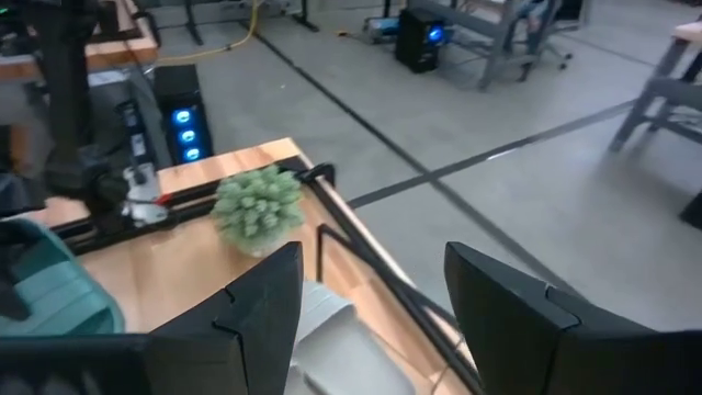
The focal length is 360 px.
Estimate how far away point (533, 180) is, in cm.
231.4
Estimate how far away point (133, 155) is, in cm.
178.0
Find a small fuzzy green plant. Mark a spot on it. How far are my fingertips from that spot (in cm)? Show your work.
Where the fingertips would meet: at (383, 256), depth ≈ 10.9 cm
Small fuzzy green plant: at (257, 213), depth ≈ 54.1 cm
Forward = object depth - fingertip depth = 54.1 - 10.9 = 43.2 cm
Right of the fingertips ≈ -14.9 cm
Down from the fingertips ≈ 0.9 cm
Straight-line distance = sqrt(forward^2 + right^2 + down^2) = sqrt(43.2^2 + (-14.9)^2 + 0.9^2) = 45.7 cm
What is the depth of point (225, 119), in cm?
277.7
